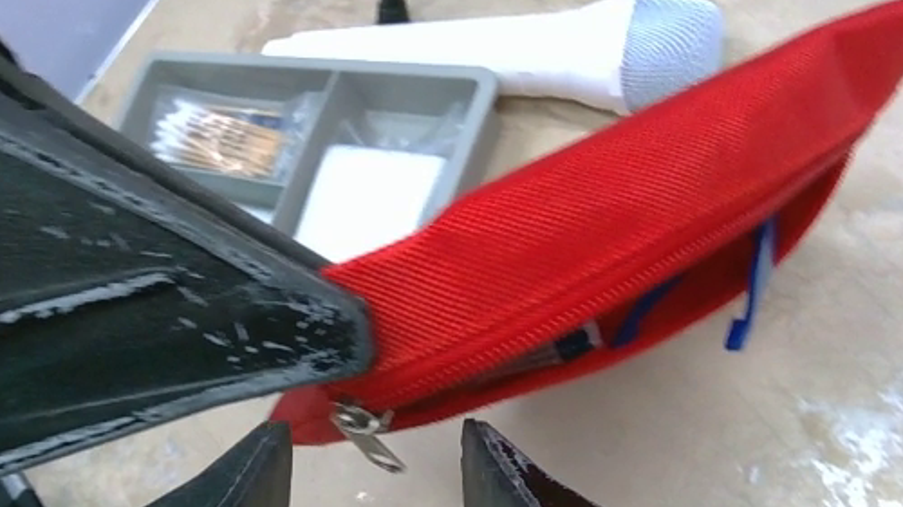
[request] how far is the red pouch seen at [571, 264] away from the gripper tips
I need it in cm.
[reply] It measures 5.6 cm.
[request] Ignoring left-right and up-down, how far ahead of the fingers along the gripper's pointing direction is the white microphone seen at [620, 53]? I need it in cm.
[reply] About 18.4 cm.
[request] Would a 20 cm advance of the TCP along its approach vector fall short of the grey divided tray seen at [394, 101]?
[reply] Yep.
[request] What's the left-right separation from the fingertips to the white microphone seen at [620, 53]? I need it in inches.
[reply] 3.7 in right.
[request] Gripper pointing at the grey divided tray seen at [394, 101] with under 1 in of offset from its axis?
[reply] Nope.
